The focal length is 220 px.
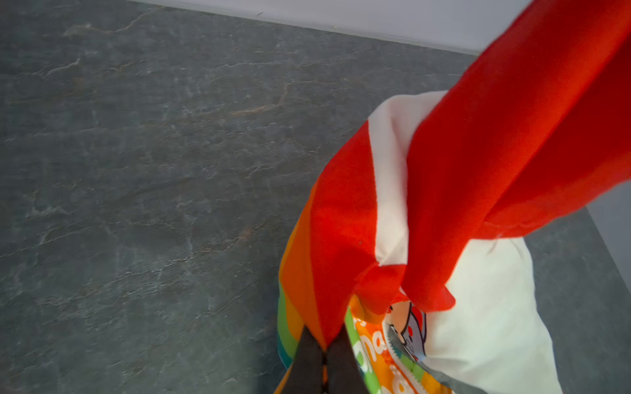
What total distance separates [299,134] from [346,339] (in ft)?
1.001

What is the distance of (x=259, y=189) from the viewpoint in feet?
0.981

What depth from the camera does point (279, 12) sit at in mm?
418

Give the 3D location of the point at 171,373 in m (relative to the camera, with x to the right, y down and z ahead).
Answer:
(-0.147, 0.165, 0.218)

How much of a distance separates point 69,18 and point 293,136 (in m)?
0.344

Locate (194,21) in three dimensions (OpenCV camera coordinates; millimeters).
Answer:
(-205, -265, 362)

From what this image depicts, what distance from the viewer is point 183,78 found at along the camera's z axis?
12.72 inches

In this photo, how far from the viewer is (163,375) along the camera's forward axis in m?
0.216

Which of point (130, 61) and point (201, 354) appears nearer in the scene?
point (201, 354)

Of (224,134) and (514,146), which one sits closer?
(514,146)

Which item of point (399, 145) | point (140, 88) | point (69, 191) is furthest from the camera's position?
point (140, 88)

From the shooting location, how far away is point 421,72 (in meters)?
0.468

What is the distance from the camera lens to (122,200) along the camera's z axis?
25.5 cm

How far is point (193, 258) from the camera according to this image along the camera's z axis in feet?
0.833

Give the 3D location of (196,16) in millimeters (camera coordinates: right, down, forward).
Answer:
(-204, -275, 365)

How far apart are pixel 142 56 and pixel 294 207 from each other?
0.980 feet

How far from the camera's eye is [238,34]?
1.232ft

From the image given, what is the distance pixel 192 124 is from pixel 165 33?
159 mm

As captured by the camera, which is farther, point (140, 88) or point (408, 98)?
point (140, 88)

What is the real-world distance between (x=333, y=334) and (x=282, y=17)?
19.83 inches

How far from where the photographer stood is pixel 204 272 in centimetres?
25.2

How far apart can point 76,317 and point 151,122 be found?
21.5cm

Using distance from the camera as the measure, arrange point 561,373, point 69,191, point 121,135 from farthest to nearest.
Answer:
point 561,373, point 121,135, point 69,191
